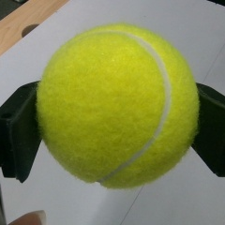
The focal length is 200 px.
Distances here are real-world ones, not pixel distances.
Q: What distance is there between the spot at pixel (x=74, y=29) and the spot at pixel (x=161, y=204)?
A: In the real scene, the spot at pixel (x=74, y=29) and the spot at pixel (x=161, y=204) are separated by 32.2 centimeters, point to point.
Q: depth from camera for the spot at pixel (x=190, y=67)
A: The depth of the spot at pixel (x=190, y=67) is 33.8 centimeters.
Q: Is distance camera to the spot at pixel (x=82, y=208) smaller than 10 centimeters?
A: no
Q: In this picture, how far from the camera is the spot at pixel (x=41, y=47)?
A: The spot at pixel (x=41, y=47) appears at a camera distance of 34.9 centimeters.
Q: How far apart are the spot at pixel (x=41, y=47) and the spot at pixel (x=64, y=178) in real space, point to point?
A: The direct distance between the spot at pixel (x=41, y=47) and the spot at pixel (x=64, y=178) works out to 23.1 centimeters.
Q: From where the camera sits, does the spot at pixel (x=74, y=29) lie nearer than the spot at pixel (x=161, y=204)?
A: no
